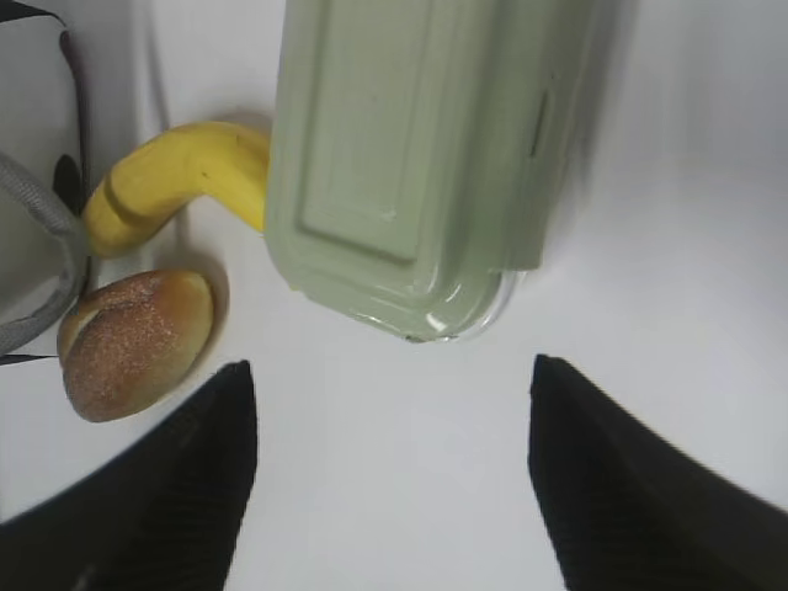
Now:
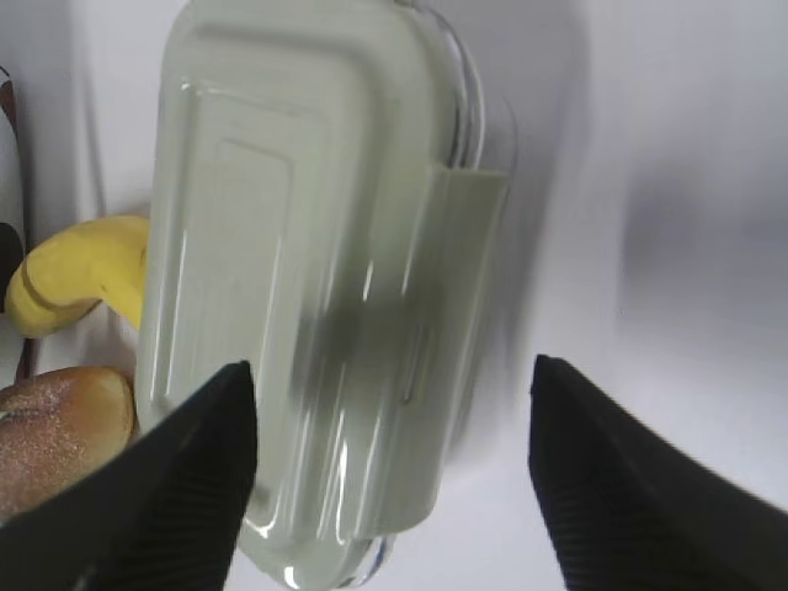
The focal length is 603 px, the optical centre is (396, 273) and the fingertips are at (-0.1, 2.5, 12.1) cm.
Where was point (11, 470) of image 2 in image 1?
[113, 355]
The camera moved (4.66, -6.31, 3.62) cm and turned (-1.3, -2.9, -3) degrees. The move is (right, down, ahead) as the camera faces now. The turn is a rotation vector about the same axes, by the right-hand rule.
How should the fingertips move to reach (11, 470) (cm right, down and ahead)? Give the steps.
In image 1: (113, 355)
Lens distortion: small
Without the rotation = (113, 355) rotated by (1.3, 2.9, 3) degrees = (147, 326)
Shift in y = 326 − 470 = -144 px
Pixels from centre = 326 − 273 = 53 px
Depth = (focal length × move down − pixels from centre × move ahead) / shift = (603 × (-6.31) − 53 × 3.62) / (-144) = (-3804.93 − 191.86) / (-144) = -3996.79 / (-144) = 27.8 cm
Right of the camera ≈ -17.6 cm
Down from the camera ≈ 9.0 cm
Offset = (right, down, depth) − fingertips = (-17.6, 9.0, 27.8) − (-0.1, 2.5, 12.1) = (-17.5, 6.5, 15.7) cm
Is that point where the fingertips would close? no
